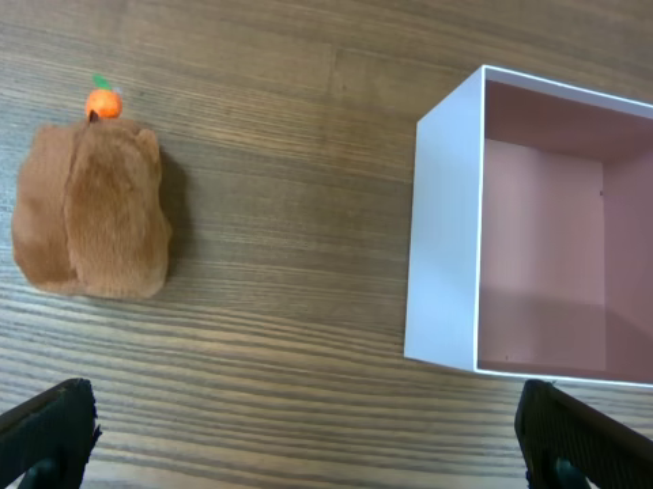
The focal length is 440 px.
the point at x=86, y=158 distance to camera: 22.1cm.
3D distance between the point at x=623, y=359 and the point at x=267, y=41: 39.2cm.
depth of the point at x=471, y=459: 33.8cm.
the point at x=226, y=302 distance from lens: 30.8cm.
distance camera to the point at x=267, y=41: 34.7cm.
the point at x=27, y=329 depth from viewpoint: 27.3cm.
depth reading for the point at x=623, y=359: 37.5cm.
the point at x=395, y=82 camera depth: 37.1cm.
